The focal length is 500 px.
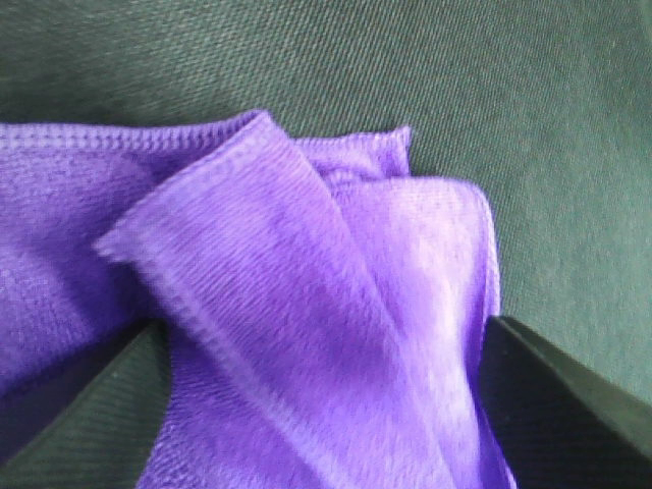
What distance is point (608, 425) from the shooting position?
0.243ft

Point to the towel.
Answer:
(306,306)

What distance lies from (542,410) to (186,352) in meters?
0.075

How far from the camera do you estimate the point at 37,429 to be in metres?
0.073

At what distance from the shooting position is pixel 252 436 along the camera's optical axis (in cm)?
12.1

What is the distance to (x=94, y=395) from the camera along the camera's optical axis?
0.085 metres

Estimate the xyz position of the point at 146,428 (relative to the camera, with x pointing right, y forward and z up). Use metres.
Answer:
(-0.037, 0.106, -0.043)

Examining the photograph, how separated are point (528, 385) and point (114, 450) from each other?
0.257 feet

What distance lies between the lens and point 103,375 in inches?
3.50

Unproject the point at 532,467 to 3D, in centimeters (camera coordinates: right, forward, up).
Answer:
(4.0, 9.7, -4.7)

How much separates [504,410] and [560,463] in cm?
2.2

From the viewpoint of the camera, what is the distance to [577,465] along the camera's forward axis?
0.081 metres

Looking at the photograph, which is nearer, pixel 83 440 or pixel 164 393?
pixel 83 440

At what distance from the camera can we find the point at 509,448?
0.108 m

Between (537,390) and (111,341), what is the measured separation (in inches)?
3.27

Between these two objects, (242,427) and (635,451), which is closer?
(635,451)

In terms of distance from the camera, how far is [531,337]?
10.6 centimetres
